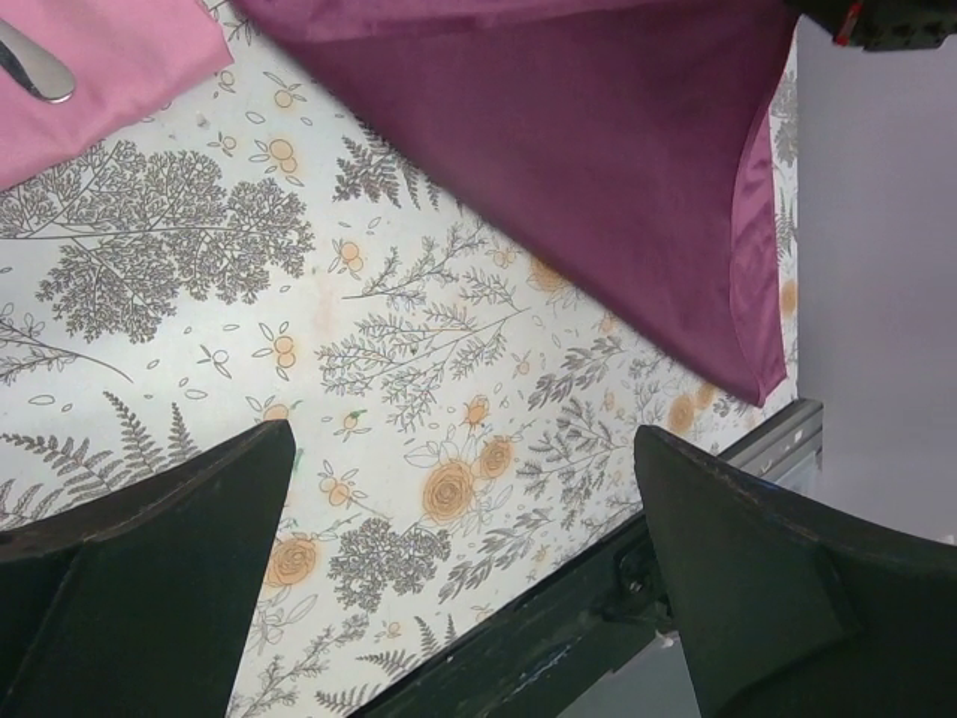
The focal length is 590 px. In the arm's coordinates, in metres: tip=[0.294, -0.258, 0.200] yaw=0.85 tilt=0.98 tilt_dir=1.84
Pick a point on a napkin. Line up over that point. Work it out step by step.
Napkin: at (135, 53)
Going straight down, the gripper lands at: (232, 369)
Error right in the picture: about -0.040 m
Error up in the picture: about 0.133 m
Picture right, in the arm's axes = (cos(yaw), sin(yaw)) = (cos(0.85), sin(0.85)) = (0.660, 0.751)
Picture up, in the arm's axes = (-sin(yaw), cos(yaw)) = (-0.751, 0.660)
Move = error right * picture right + error up * picture up = -0.040 * (0.660, 0.751) + 0.133 * (-0.751, 0.660) = (-0.126, 0.058) m
New position = tip + move = (0.294, -0.258) + (-0.126, 0.058) = (0.168, -0.200) m
Length of the move = sqrt((-0.126)^2 + 0.058^2) = 0.139 m
Lined up before moving (within 0.02 m)? 0.139 >= 0.02, so no
